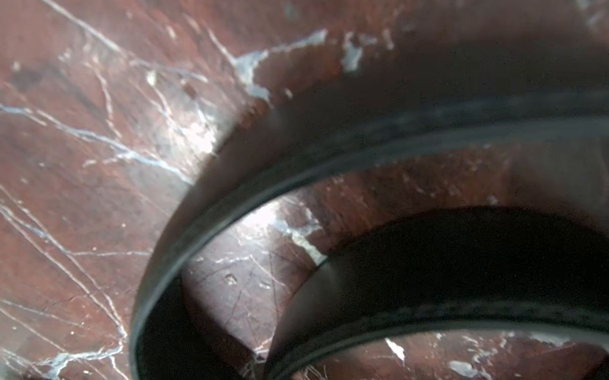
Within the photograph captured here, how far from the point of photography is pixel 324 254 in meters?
0.099

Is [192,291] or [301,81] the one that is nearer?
[301,81]

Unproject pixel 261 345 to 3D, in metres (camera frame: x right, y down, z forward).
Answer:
(-0.018, 0.061, 0.128)

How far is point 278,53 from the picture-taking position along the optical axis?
0.069 metres

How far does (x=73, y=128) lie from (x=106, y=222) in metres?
0.031

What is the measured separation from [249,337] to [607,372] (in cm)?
12.7

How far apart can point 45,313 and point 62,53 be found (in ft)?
0.382

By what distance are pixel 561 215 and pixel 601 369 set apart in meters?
0.073

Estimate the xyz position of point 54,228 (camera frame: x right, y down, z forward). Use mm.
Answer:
(-86, 12, 99)

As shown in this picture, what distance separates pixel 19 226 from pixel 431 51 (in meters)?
0.134

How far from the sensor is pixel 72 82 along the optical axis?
73 mm

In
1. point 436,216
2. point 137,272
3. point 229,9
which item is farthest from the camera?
point 137,272

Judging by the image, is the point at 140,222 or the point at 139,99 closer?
the point at 139,99

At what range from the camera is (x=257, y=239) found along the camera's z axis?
0.319 ft

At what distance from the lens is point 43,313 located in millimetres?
127

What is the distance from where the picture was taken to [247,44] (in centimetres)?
6.8

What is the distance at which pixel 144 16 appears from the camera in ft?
0.216

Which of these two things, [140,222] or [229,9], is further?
[140,222]

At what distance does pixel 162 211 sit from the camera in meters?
0.093

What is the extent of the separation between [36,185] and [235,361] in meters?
0.102

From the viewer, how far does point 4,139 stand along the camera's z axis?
0.082 m

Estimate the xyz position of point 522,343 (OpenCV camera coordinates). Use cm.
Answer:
(7.4, 5.0, 11.7)

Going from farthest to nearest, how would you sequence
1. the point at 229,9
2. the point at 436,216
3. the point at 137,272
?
the point at 137,272 > the point at 436,216 > the point at 229,9
